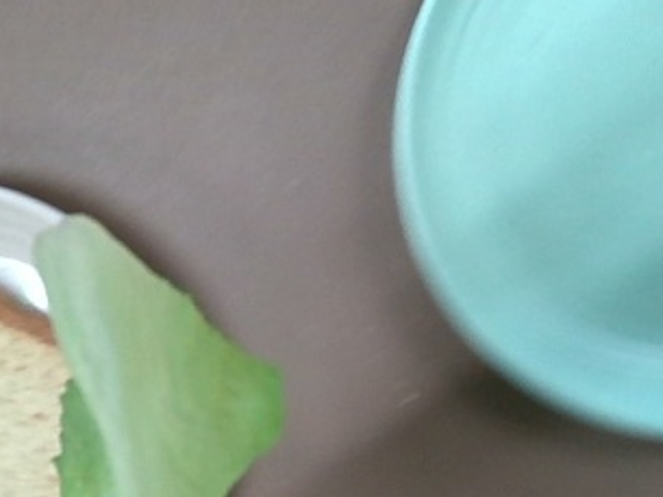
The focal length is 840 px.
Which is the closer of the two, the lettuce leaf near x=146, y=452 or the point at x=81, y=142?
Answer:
lettuce leaf near x=146, y=452
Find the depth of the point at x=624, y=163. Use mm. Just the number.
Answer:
289
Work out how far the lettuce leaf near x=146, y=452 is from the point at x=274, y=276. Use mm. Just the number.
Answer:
177
